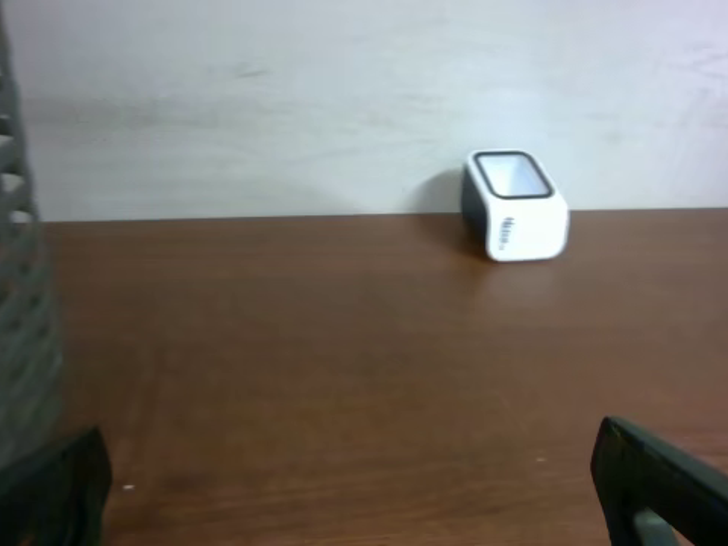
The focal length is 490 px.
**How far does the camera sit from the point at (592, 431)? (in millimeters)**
331 millimeters

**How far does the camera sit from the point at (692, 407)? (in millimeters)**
354 millimeters

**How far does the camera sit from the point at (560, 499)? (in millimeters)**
285 millimeters

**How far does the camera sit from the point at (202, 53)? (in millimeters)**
528 millimeters

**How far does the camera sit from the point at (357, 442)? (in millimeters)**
316 millimeters

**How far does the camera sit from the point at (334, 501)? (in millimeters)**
279 millimeters

